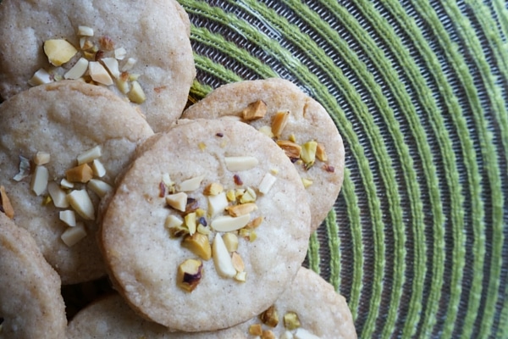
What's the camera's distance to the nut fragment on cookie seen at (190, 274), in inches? It's about 10.5 inches away.
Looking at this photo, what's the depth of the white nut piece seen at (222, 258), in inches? I'd say 10.6 inches.
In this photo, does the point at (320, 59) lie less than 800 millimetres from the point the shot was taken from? yes
